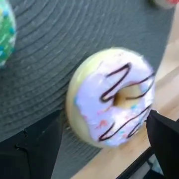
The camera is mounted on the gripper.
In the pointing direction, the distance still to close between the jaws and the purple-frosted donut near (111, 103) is 2 cm.
